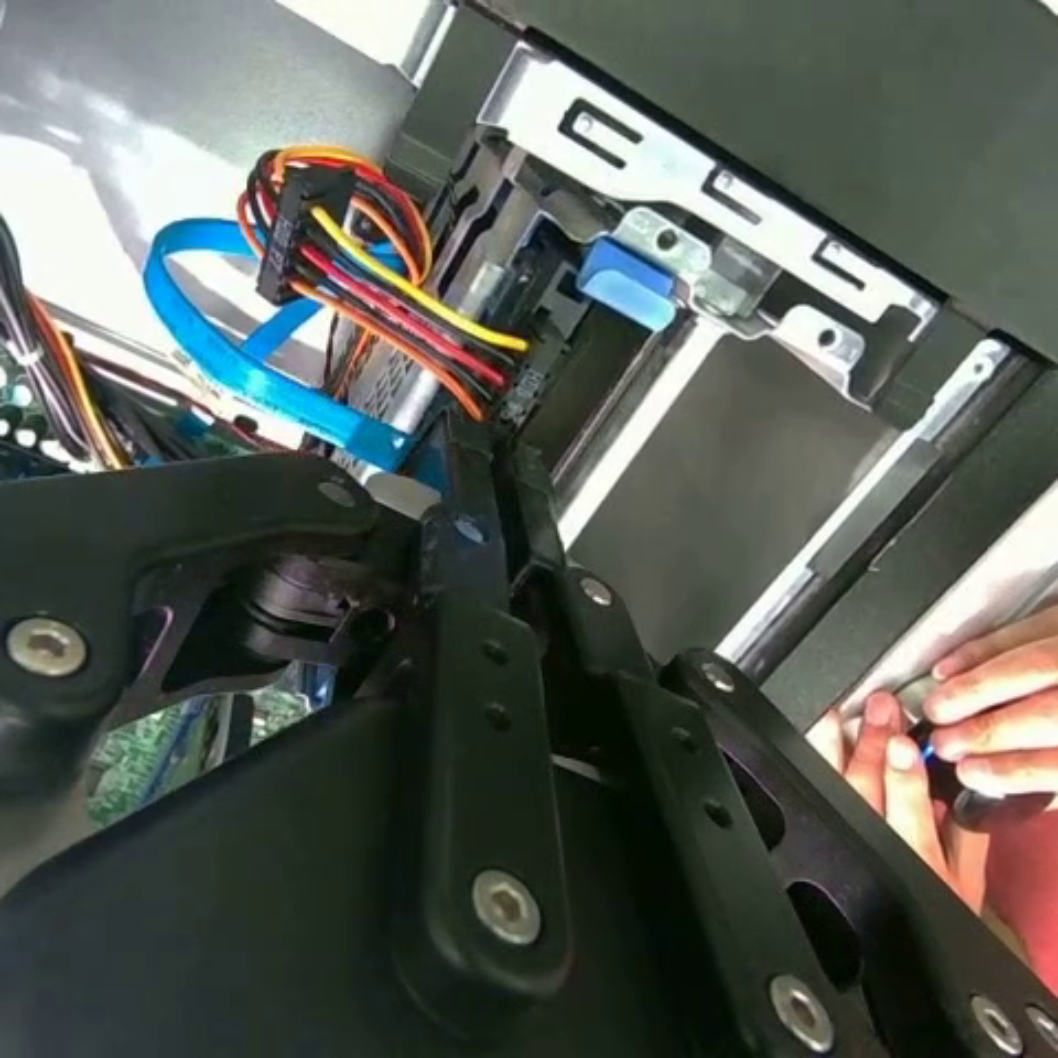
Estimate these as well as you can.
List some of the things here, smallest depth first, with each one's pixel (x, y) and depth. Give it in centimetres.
1. black power connector: [331, 190], 15.2 cm
2. multicolored wire bundle: [474, 362], 15.5 cm
3. blue flat cable: [243, 371], 15.8 cm
4. green circuit board: [128, 765], 39.4 cm

